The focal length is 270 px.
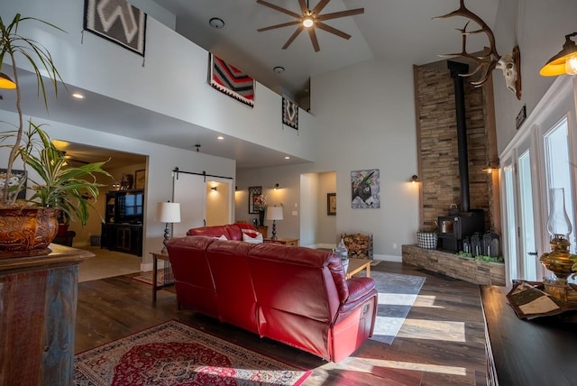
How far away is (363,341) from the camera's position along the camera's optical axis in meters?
2.50

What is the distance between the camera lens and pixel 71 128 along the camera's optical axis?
4.30 m

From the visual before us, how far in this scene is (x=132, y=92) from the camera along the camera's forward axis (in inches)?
135

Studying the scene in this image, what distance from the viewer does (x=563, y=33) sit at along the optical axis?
1766 millimetres

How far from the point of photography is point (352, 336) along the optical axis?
2246 millimetres

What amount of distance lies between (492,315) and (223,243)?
79.3 inches

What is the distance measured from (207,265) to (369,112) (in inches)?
238

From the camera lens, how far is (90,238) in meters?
8.99

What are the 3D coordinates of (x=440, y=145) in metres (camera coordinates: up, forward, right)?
(1.08, 6.26, 3.46)

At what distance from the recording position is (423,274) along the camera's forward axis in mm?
5184

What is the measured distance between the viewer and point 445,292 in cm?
407

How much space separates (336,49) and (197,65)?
155 inches

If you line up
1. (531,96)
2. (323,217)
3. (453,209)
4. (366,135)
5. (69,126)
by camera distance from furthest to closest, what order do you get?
(323,217) → (366,135) → (453,209) → (69,126) → (531,96)

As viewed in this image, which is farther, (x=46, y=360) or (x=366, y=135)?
(x=366, y=135)

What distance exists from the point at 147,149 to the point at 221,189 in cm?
249

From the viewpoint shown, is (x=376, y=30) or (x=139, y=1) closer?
(x=139, y=1)

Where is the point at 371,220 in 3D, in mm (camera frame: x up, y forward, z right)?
(-700, 6988, 2123)

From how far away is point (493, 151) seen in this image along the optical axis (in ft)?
16.1

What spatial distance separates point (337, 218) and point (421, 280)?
2964 mm

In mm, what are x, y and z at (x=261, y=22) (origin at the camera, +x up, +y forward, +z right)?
(3568, 5762, -577)

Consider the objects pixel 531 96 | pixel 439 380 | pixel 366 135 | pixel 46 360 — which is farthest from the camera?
pixel 366 135

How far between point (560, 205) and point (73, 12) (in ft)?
14.5

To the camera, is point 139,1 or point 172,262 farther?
point 139,1
